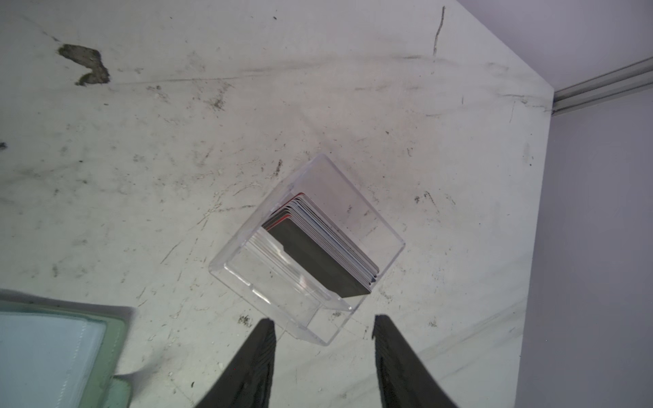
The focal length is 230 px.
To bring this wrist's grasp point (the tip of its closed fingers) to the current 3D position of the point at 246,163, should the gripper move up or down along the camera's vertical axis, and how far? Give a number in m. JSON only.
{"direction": "up", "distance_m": 0.080}

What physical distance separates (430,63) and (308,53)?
168 mm

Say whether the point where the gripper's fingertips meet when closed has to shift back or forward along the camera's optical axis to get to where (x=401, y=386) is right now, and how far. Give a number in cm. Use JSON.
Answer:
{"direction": "back", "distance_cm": 3.0}

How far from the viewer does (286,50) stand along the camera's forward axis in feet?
0.735

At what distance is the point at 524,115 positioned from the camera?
1.220ft

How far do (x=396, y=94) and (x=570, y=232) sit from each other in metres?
0.391

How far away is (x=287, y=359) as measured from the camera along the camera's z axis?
0.214m

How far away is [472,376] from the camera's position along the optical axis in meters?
0.308

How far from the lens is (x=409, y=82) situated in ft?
0.925

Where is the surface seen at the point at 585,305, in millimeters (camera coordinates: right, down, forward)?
(405, 152, 351)

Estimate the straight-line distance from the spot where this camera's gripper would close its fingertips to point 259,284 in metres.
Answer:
0.126

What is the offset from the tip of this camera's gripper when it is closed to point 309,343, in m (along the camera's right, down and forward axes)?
(-0.013, 0.080, 0.127)

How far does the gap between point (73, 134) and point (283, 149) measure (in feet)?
0.490

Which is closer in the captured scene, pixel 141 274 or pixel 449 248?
pixel 141 274

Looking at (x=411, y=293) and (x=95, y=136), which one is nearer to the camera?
(x=95, y=136)

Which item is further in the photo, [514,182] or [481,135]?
[514,182]

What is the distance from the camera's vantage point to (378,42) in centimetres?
26.6

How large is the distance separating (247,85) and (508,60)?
0.408 m

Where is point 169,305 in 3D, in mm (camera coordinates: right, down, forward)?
(-120, 78, 179)

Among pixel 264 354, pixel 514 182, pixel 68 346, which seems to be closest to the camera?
pixel 264 354

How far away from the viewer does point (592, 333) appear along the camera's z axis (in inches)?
13.30

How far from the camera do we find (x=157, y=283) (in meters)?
0.177

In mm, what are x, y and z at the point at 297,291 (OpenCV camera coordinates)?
(-24, 82, 219)

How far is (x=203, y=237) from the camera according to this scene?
19.0cm

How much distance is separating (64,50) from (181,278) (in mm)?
173

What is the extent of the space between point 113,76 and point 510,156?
48.5 cm

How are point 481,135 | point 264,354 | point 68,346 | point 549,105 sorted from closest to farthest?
point 264,354 → point 68,346 → point 481,135 → point 549,105
